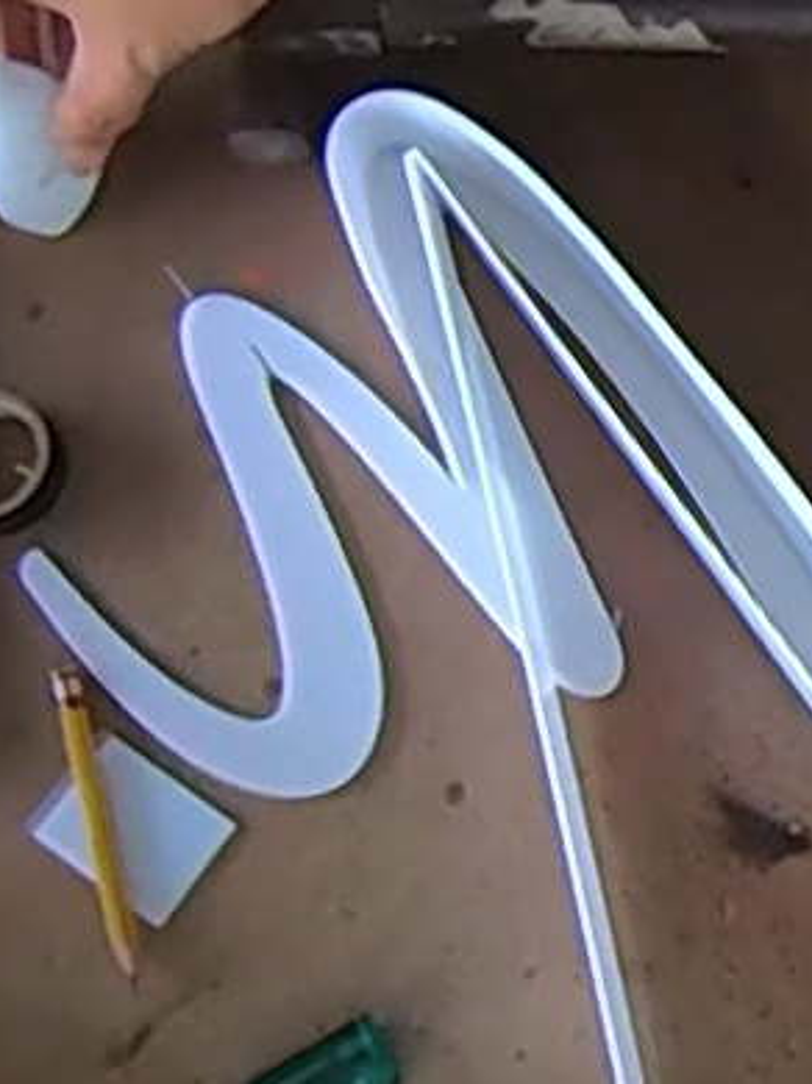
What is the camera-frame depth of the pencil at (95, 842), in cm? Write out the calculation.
Opposite edges: (64, 667), (129, 980)
Real size across the view ≈ 9.9 cm
Size in pixels = sqrt((129 - 64)^2 + (980 - 667)^2) = 320 px
Focal length ≈ 1670 px
Depth = focal length * real size / size in pixels = 1670 * 9.9 / 320 = 51.7 cm
